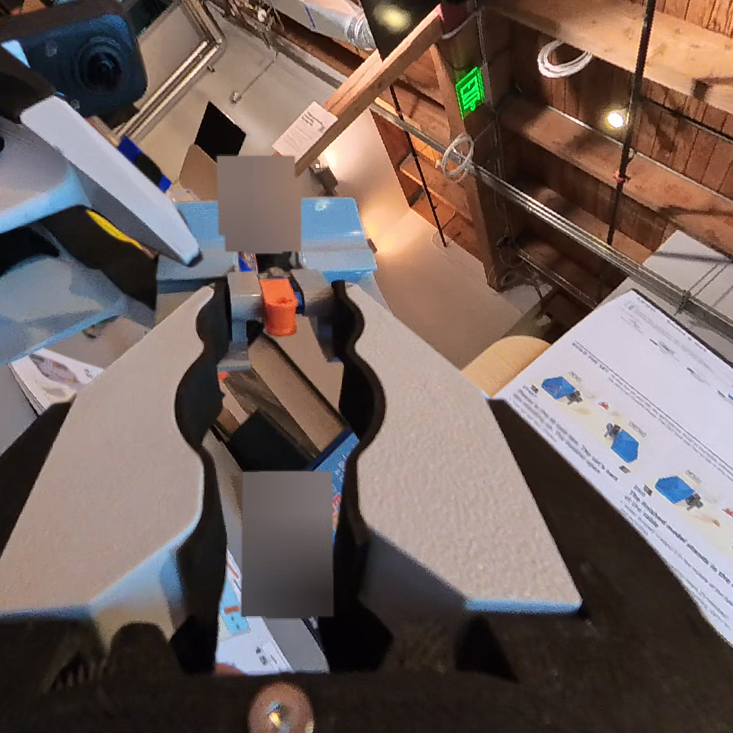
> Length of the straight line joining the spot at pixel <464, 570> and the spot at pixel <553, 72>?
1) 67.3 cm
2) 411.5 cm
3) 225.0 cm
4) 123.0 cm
2)
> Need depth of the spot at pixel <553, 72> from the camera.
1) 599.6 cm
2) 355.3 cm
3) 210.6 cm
2)
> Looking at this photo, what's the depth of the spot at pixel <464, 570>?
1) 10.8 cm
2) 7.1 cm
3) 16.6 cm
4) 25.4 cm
2)
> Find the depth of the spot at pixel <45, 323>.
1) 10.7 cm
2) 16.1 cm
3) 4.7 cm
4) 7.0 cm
2)
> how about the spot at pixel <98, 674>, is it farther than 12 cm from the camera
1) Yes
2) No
2)
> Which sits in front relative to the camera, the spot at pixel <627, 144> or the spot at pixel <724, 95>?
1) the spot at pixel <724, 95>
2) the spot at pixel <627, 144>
1)
